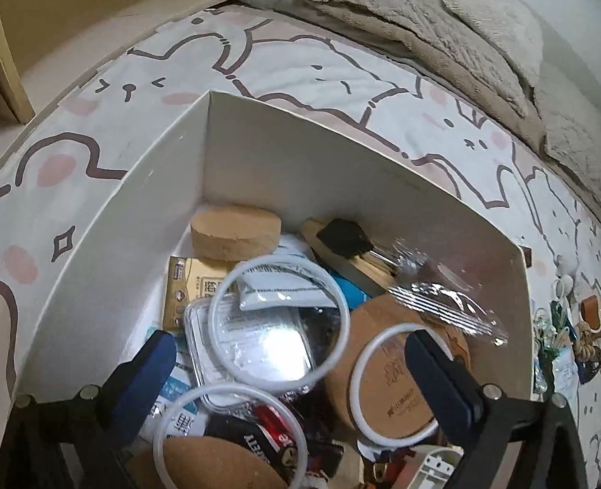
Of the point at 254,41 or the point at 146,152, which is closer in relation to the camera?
the point at 146,152

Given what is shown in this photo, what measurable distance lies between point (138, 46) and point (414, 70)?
556 mm

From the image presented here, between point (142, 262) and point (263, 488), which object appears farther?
point (142, 262)

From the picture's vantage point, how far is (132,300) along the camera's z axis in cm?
14.3

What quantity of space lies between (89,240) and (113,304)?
1.98 inches

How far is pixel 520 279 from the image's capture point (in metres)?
0.166

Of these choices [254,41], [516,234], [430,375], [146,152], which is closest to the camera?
[430,375]

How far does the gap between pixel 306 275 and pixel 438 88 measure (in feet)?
1.869

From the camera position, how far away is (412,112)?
0.413 m

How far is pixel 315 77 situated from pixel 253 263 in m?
0.347

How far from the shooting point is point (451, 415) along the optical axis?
65 millimetres

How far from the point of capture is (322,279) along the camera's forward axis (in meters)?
0.173

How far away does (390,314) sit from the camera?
166 millimetres

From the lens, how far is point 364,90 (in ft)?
1.302

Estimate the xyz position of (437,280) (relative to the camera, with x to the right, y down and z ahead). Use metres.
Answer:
(0.093, 0.024, 0.170)

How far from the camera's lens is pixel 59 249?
0.552ft

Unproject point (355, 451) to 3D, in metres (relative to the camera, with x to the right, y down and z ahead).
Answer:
(0.036, 0.128, 0.135)

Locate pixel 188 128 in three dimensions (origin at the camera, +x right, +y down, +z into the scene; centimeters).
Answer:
(-6.3, -6.6, 13.9)

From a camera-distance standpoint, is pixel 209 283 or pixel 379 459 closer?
pixel 379 459

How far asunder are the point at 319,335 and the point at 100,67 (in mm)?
432

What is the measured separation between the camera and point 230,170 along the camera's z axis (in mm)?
192

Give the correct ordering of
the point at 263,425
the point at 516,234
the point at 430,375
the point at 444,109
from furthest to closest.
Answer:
the point at 444,109 → the point at 516,234 → the point at 263,425 → the point at 430,375

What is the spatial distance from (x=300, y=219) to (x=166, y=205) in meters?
0.105
